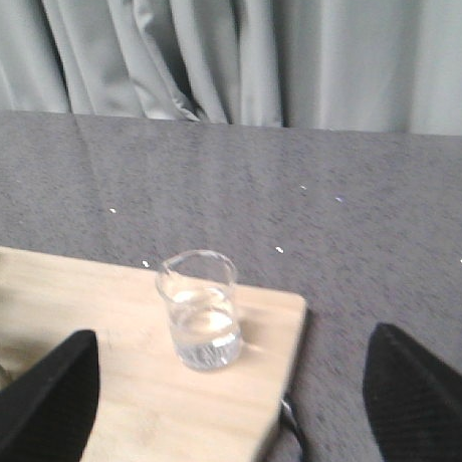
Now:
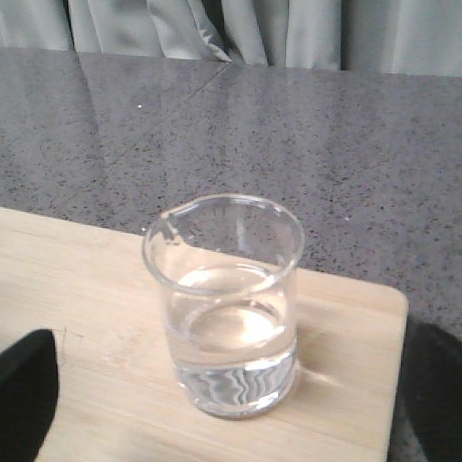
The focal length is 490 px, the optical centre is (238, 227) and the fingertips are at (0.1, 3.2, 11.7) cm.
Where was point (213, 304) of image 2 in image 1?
[193, 311]
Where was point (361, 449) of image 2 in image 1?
[273, 382]
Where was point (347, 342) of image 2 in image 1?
[268, 328]
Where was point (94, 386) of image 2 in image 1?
[131, 361]
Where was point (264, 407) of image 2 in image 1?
[223, 364]
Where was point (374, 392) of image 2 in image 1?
[281, 353]
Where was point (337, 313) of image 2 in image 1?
[264, 312]
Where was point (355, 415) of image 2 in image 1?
[270, 365]
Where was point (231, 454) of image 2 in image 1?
[206, 388]
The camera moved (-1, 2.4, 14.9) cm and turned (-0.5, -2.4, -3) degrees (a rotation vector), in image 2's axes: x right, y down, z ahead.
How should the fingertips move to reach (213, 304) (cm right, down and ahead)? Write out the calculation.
Same point in image 1: (193, 311)
Lens distortion: small
With the camera's turn undone = (193, 311) rotated by (0.5, 2.4, 3) degrees = (209, 304)
Disparity in x = 209 − 213 = -4 px, too small to triangulate
Depth ≈ 14.7 cm
Right of the camera = (x − centre x) × depth / focal length = (213 − 238) × 14.7 / 490 = -0.8 cm
Down from the camera = (y − centre y) × depth / focal length = (304 − 227) × 14.7 / 490 = 2.3 cm
From the fingertips = (right, down, depth) − fingertips = (-0.8, 2.3, 14.7) − (0.1, 3.2, 11.7) = (-0.9, -0.9, 3.0) cm
Would closing now pinch that exact spot? no
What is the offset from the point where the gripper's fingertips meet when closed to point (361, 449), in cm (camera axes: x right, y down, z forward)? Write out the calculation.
Same point in image 1: (273, 382)
Lens distortion: small
With the camera's turn undone = (273, 382) rotated by (0.5, 2.4, 3) degrees = (285, 380)
Disparity in x = 285 − 361 = -76 px
Pixels from centre = 285 − 238 = 47 px
Depth = (focal length × move right − pixels from centre × move ahead) / disparity = (490 × (-1) − 47 × 14.9) / (-76) = (-490 − 700.3) / (-76) = -1190.3 / (-76) = 15.7 cm
Right of the camera = (x − centre x) × depth / focal length = (361 − 238) × 15.7 / 490 = 3.9 cm
Down from the camera = (y − centre y) × depth / focal length = (449 − 227) × 15.7 / 490 = 7.1 cm
From the fingertips = (right, down, depth) − fingertips = (3.9, 7.1, 15.7) − (0.1, 3.2, 11.7) = (3.8, 3.9, 4.0) cm
Would closing now pinch that exact spot? no
